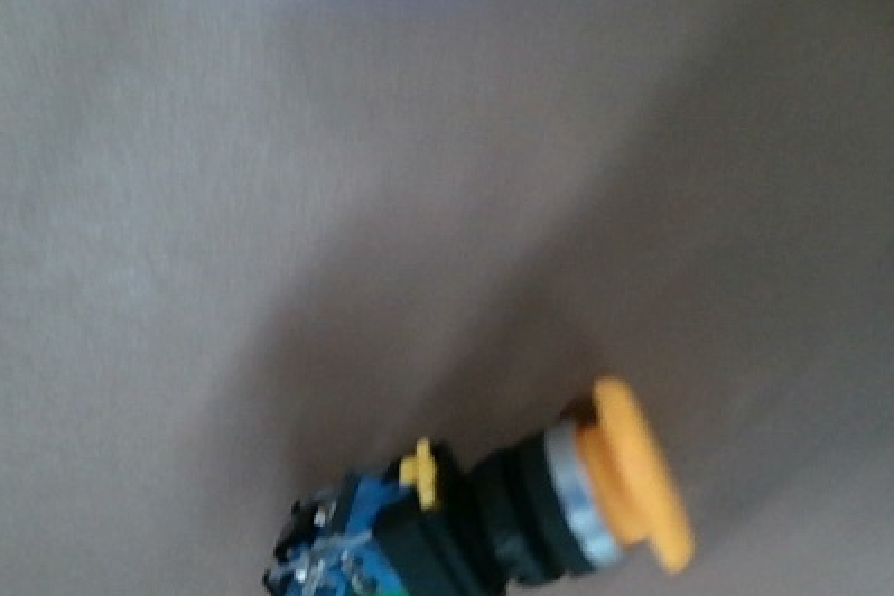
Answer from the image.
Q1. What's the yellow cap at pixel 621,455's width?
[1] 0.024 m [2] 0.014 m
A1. 2

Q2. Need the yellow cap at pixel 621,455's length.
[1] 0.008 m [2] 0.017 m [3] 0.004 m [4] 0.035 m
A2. 4

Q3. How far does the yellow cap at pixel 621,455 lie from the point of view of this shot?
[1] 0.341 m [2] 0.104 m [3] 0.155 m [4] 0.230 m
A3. 3

